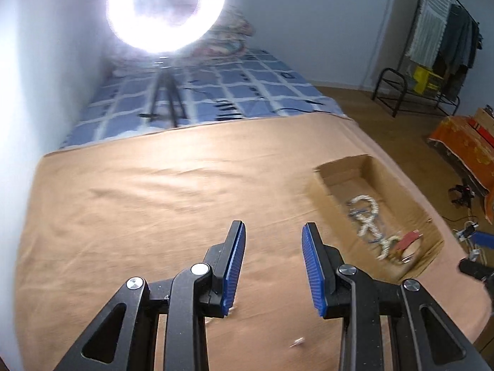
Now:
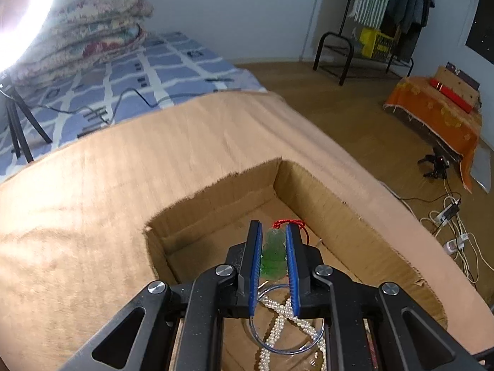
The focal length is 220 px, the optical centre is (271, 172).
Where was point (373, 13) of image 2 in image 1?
[426, 53]
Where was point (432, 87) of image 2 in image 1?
[470, 127]
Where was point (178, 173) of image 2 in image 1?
[306, 155]
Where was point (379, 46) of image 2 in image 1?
[430, 84]
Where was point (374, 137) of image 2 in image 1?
[415, 165]
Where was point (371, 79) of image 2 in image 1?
[420, 114]
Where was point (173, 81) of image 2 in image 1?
[280, 96]
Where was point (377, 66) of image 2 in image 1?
[427, 103]
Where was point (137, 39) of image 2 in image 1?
[238, 53]
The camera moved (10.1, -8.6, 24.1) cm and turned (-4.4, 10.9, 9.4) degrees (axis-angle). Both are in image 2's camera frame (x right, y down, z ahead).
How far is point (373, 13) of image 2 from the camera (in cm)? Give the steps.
Match in image 1: (426, 53)
Lens distortion: too large to triangulate
Depth by eye ≈ 135.7 cm
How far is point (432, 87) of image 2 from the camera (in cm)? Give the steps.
Match in image 1: (470, 127)
Lens distortion: too large to triangulate
Depth by eye ≈ 124.2 cm
